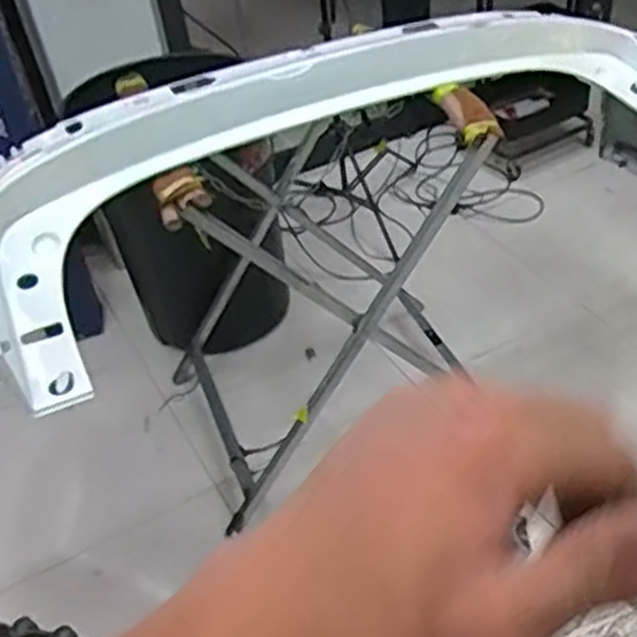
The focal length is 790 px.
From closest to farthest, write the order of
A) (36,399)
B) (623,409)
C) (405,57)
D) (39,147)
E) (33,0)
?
(36,399) → (39,147) → (405,57) → (33,0) → (623,409)

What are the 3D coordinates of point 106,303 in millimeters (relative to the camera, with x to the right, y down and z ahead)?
(-669, -45, 2585)

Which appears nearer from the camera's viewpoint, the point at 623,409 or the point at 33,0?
the point at 33,0

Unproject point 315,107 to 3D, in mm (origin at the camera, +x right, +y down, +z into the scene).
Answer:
(-4, -409, 1566)

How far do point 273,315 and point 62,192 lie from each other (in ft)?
3.435

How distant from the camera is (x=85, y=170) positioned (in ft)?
4.889

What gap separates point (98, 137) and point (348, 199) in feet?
5.114

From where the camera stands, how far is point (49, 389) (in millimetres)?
1180

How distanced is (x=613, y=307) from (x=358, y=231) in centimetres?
98.1

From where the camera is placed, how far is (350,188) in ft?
9.620

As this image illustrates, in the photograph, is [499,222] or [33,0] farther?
[499,222]

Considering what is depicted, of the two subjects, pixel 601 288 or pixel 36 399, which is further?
pixel 601 288

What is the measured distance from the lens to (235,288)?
221.3 cm

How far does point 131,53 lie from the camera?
2403 millimetres

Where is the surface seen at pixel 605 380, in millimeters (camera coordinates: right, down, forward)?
(907, 195, 2429)

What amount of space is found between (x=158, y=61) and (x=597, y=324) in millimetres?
1555

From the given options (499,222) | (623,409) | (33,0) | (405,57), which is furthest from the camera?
(499,222)

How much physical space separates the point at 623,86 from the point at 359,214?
1.377 m

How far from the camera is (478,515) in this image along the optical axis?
7.86 inches

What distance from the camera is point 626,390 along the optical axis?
2.404 metres

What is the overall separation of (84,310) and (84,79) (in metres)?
0.678

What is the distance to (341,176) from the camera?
9.461ft

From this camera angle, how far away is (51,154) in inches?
56.82
